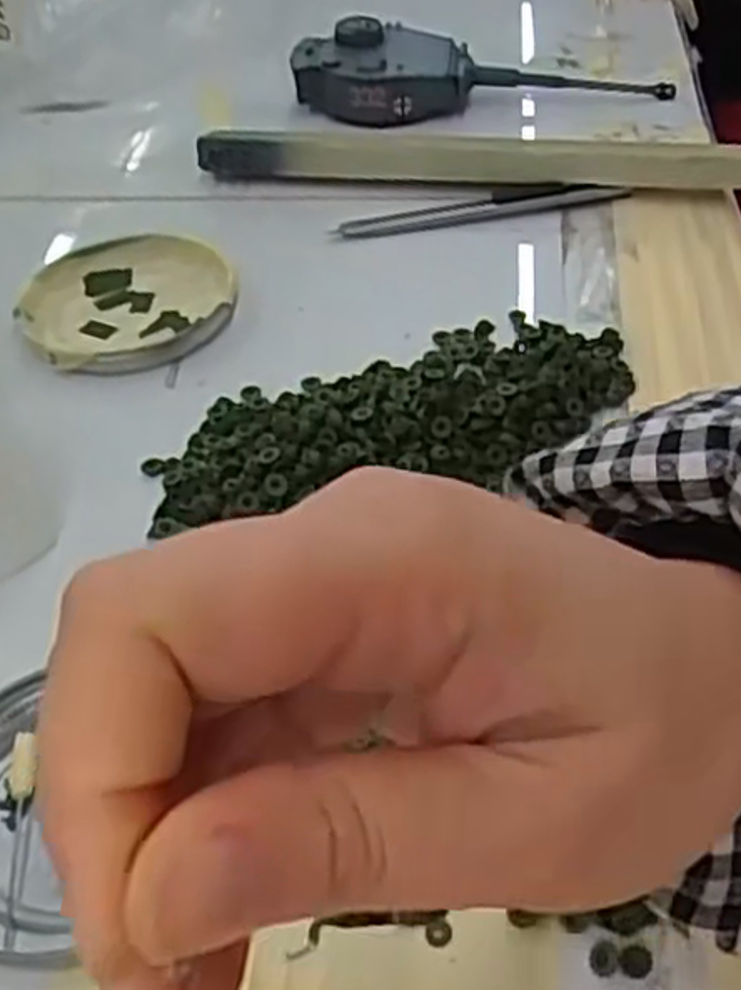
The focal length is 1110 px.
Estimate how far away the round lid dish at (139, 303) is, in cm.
43.0
